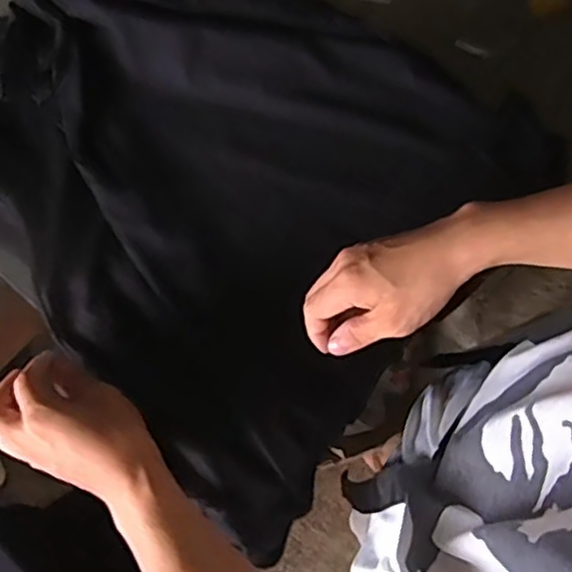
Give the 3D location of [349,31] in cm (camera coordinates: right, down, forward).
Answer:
(6.2, -24.8, 61.5)

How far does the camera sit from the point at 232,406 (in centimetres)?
53.4

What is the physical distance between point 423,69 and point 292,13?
5.38 inches

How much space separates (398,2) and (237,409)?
1.407 metres

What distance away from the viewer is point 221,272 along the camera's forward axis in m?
0.581

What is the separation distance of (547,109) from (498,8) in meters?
0.291

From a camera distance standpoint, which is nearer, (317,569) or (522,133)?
(522,133)

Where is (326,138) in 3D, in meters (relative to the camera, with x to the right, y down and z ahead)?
(0.039, -0.139, 0.602)

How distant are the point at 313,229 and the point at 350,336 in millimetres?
138

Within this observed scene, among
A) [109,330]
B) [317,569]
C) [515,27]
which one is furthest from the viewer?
[515,27]

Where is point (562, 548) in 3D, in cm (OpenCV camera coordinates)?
(13.0, 12.3, 30.7)

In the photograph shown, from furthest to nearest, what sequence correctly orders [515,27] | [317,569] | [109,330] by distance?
[515,27]
[317,569]
[109,330]

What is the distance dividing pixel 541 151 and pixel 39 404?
469 mm

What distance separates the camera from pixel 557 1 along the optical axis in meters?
1.577

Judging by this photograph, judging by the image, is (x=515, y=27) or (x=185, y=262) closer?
(x=185, y=262)

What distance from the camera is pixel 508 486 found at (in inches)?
16.29

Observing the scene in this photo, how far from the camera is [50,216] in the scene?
1.933ft

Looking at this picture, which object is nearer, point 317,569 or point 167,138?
point 167,138

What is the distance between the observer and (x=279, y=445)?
53.4 centimetres

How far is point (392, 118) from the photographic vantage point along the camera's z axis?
1.954 feet

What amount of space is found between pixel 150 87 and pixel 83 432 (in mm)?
322

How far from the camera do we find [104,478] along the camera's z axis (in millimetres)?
460

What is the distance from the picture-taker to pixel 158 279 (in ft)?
1.883
